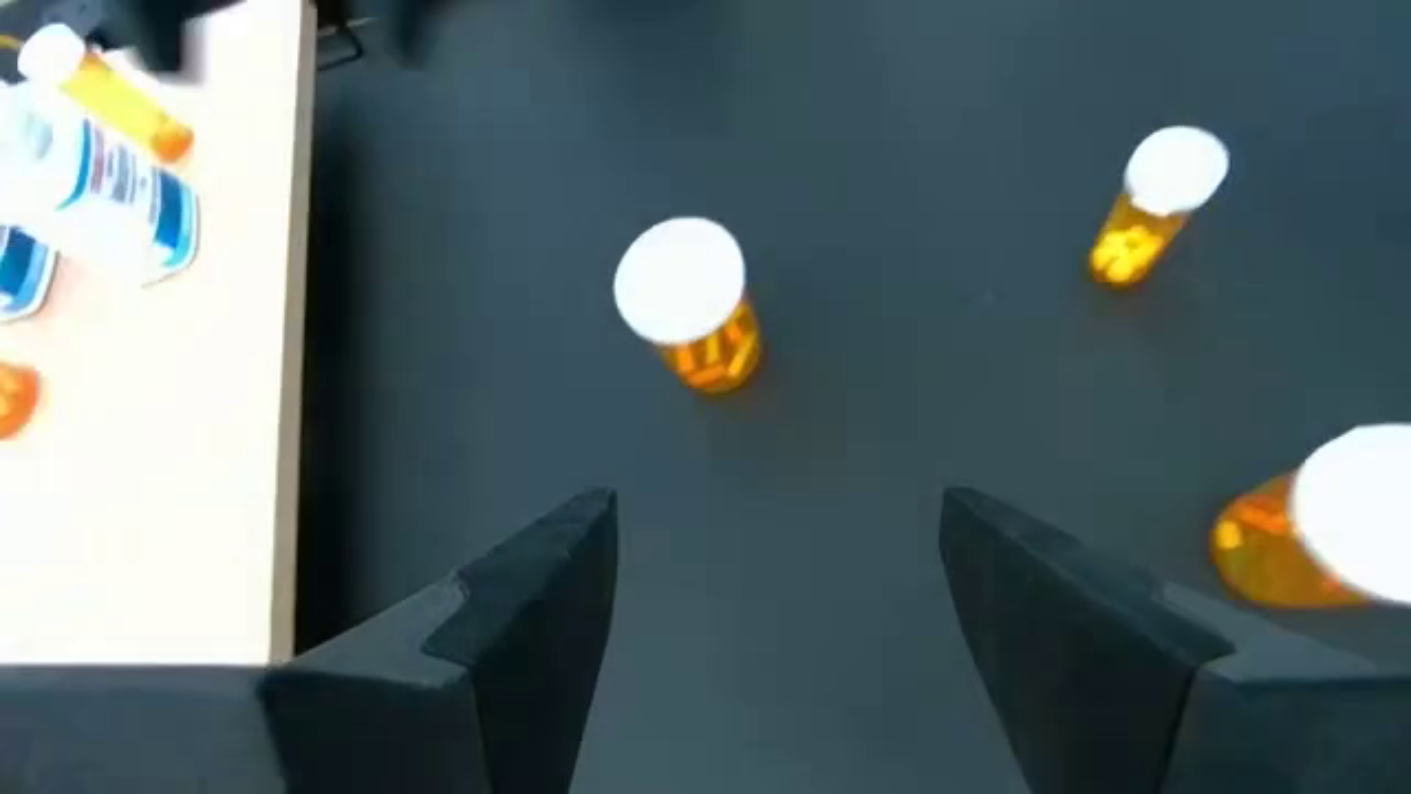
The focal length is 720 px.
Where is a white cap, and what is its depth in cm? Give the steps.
Position in the image: (677, 285)
Endpoints: (616, 281), (744, 281)
Size in the image = 744 - 616 = 128 px
Real size ≈ 4.5 cm
Depth = focal length × real size / size in the image = 720 × 4.5 / 128 = 25.3 cm
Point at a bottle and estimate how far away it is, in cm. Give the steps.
Position in the image: (91, 197)
Endpoints: (59, 250), (115, 135)
Size in the image = √((115 - 59)² + (250 - 135)²) = 128 px
Real size ≈ 5.4 cm
Depth = focal length × real size / size in the image = 720 × 5.4 / 128 = 30.4 cm
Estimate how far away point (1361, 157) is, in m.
0.274
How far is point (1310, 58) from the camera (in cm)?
29.1
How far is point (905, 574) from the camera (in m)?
0.263
